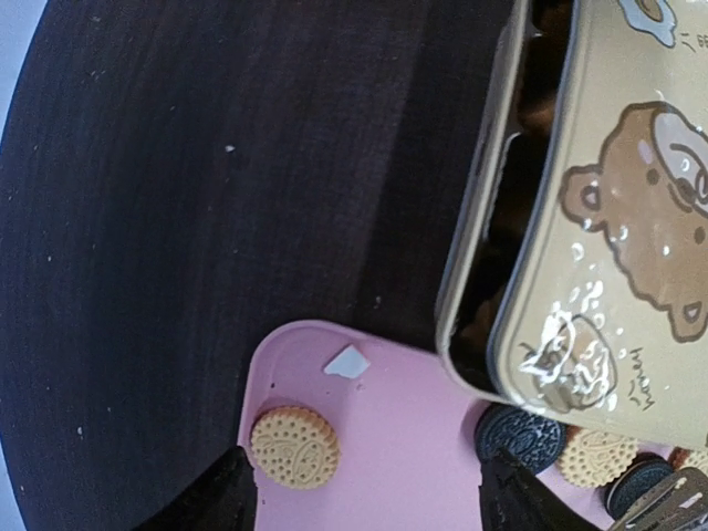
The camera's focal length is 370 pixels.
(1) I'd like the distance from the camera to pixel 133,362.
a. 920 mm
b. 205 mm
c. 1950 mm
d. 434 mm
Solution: b
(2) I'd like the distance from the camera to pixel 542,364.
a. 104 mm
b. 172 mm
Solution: a
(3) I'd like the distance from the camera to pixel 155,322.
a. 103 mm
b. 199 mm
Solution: b
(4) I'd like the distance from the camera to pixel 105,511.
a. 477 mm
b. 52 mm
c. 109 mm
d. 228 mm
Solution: d
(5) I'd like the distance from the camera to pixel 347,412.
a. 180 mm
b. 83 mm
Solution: a
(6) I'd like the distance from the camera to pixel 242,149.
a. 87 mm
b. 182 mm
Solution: b
